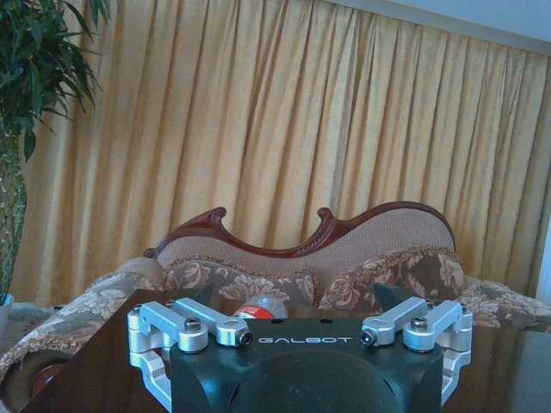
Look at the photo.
distance camera to the spot at pixel [187, 249]:
1.7 m
the bottle @ [261, 306] depth (from camera):
0.4 m
Euclidean the spot at pixel [187, 249]–the bottle @ [261, 306]:
1.3 m
range delta the spot at pixel [447, 15] minus the spot at pixel [80, 54]:
0.6 m
distance the spot at pixel [474, 79] to the spot at pixel [68, 231]:
3.0 m
